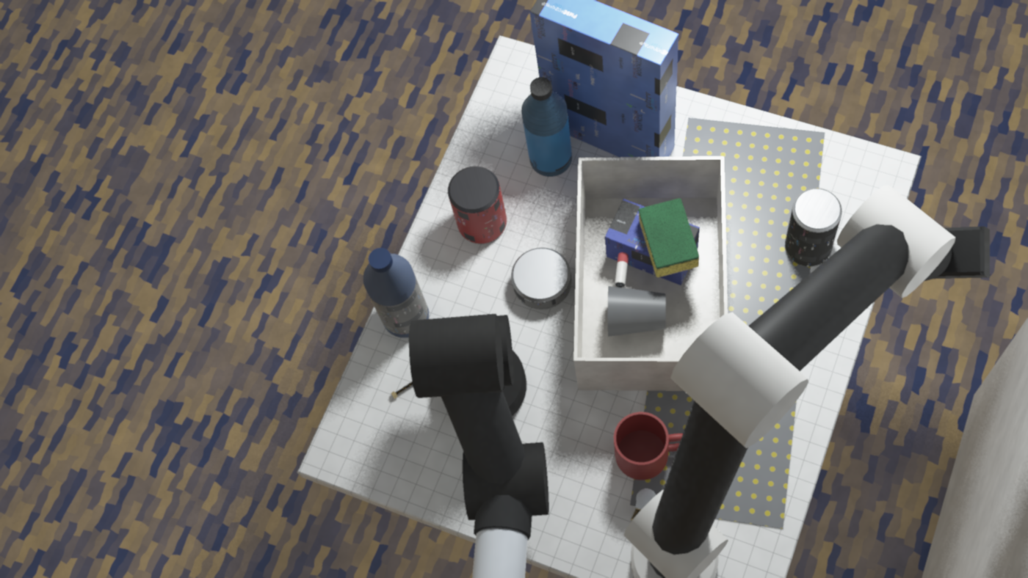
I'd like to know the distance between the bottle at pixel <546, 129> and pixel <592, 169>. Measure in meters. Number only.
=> 0.09
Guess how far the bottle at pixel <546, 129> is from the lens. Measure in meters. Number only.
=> 1.87
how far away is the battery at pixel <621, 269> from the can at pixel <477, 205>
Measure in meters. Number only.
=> 0.22
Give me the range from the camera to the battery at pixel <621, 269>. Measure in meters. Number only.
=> 1.86
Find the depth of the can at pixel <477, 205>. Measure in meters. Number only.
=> 1.87
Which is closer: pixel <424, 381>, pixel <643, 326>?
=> pixel <424, 381>
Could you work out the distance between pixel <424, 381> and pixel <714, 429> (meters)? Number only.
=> 0.40
